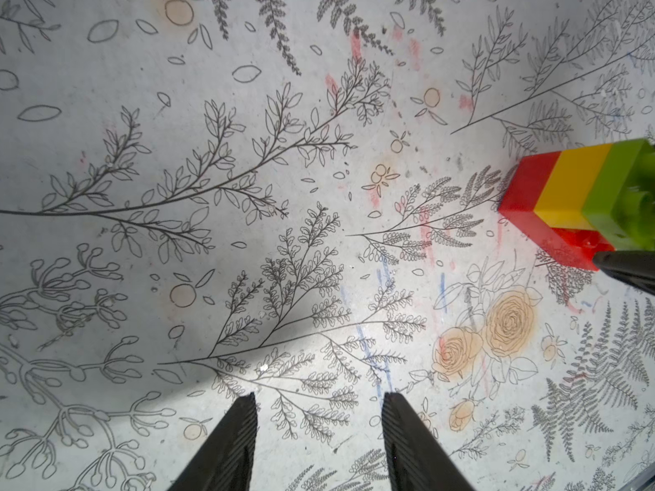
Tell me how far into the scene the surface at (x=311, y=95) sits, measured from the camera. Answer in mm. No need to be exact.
~114 millimetres.
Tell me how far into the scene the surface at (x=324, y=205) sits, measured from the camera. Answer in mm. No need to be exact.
~121 millimetres.
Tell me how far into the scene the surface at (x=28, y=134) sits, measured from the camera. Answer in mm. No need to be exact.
~85 millimetres.
